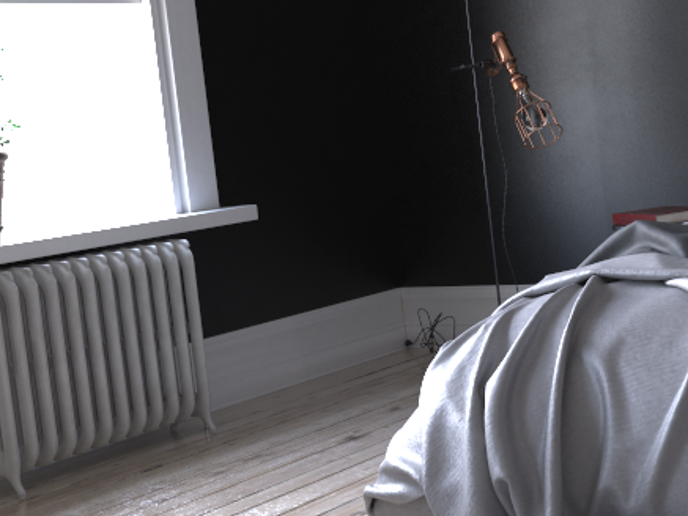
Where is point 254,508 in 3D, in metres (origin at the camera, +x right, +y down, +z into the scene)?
(-0.29, 0.82, 4.64)

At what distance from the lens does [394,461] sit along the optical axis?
3.91 meters

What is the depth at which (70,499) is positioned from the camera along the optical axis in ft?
16.7

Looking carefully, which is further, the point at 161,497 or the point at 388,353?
the point at 388,353

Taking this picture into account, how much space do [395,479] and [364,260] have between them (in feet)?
11.3

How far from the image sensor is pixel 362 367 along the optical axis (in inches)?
279

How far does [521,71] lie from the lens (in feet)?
22.5

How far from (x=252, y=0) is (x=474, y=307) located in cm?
192

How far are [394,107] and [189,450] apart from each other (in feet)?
8.17

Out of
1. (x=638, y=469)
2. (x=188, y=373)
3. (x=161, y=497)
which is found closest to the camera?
(x=638, y=469)

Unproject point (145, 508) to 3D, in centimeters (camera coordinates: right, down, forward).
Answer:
(-66, 84, 482)

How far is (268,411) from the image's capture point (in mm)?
6256

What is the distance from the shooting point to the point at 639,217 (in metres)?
5.74

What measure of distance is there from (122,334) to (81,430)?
50cm

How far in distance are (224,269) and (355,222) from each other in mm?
975

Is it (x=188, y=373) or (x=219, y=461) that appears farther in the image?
(x=188, y=373)

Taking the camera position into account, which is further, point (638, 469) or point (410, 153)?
point (410, 153)

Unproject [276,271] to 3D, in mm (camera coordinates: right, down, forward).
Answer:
(-322, 63, 6812)

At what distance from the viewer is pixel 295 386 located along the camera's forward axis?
679 centimetres

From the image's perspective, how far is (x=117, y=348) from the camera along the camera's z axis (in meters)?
5.56

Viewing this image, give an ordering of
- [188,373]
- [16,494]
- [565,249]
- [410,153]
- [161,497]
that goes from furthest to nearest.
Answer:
[410,153], [565,249], [188,373], [16,494], [161,497]

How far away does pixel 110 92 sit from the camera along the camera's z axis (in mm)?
6473

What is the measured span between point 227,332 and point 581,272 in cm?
283
